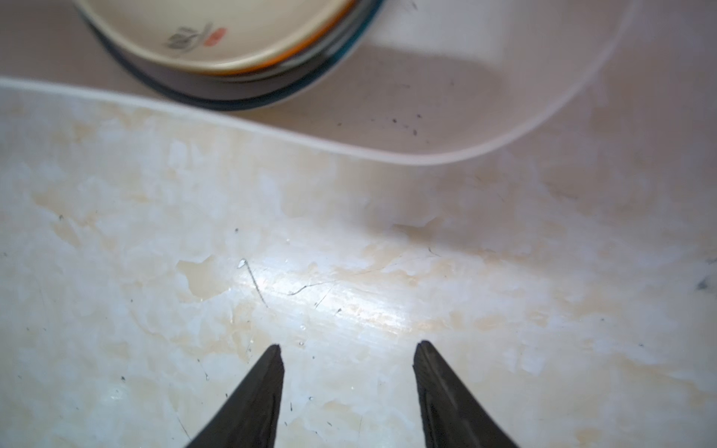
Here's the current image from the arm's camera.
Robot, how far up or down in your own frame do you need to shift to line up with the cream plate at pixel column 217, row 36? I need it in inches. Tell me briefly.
4.0 inches up.
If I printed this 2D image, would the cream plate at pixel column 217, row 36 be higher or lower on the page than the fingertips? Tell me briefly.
The cream plate at pixel column 217, row 36 is higher in the 2D image.
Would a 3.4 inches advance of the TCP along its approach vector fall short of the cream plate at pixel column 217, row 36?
nope
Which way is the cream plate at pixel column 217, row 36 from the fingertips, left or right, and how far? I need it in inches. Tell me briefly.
Approximately 2.1 inches left.
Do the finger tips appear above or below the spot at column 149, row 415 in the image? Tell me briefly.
In the image, the finger tips are above the spot at column 149, row 415.
